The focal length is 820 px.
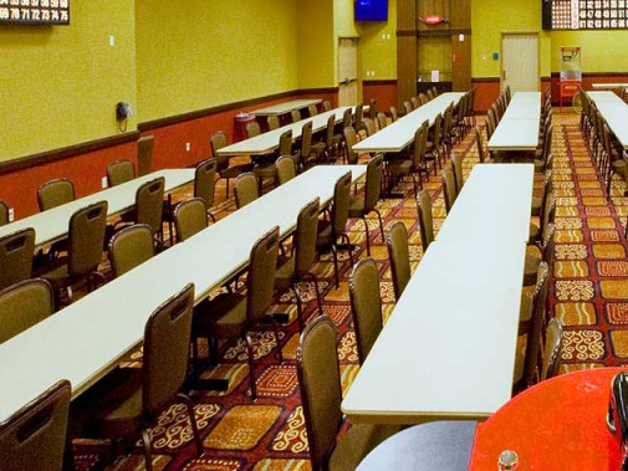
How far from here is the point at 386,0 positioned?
21.9 metres

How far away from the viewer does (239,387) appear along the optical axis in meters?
5.10

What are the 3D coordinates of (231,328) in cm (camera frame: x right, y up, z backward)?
(-47, -54, -472)

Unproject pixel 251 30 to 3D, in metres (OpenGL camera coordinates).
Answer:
(-1.26, 4.18, -16.76)

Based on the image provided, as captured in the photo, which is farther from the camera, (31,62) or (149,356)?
(31,62)

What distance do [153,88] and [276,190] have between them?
6.39 meters

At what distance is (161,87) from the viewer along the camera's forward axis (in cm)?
1301

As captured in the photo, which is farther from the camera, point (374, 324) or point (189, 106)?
point (189, 106)

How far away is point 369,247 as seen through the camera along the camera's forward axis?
816 cm

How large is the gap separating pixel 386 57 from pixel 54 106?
1429 cm

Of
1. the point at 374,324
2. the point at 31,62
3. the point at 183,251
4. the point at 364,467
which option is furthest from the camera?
the point at 31,62

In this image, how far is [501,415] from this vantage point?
1.41 meters

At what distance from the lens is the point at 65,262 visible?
623 cm

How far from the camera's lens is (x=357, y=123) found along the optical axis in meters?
12.2

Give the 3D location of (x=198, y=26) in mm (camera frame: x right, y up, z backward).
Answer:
(-2000, 3624, -14322)

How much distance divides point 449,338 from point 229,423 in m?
1.78

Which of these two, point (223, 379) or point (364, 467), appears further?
point (223, 379)

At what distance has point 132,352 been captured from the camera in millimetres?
3483

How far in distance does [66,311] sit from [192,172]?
444 cm

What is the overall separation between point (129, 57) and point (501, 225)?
723cm

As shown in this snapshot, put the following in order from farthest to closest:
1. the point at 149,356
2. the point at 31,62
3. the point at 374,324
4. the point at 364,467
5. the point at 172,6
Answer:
the point at 172,6 → the point at 31,62 → the point at 374,324 → the point at 149,356 → the point at 364,467

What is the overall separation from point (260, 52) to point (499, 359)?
14970 millimetres

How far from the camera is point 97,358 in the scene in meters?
3.31
